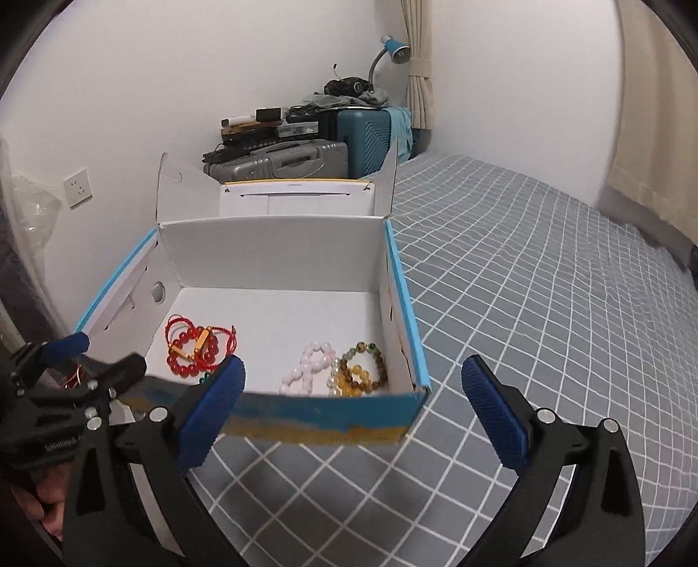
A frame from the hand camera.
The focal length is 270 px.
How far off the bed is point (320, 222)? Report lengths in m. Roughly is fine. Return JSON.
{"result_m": 0.12}
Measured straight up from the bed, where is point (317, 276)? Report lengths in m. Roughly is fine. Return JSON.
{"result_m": 0.03}
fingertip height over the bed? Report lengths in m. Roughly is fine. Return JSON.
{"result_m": 0.15}
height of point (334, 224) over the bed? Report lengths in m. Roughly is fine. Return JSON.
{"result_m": 0.11}
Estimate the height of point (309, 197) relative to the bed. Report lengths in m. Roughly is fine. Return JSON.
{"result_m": 0.07}
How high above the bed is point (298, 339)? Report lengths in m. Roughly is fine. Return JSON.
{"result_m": 0.00}
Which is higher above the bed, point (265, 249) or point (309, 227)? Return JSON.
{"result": "point (309, 227)"}
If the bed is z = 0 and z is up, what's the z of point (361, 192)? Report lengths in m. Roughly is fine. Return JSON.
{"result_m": 0.08}
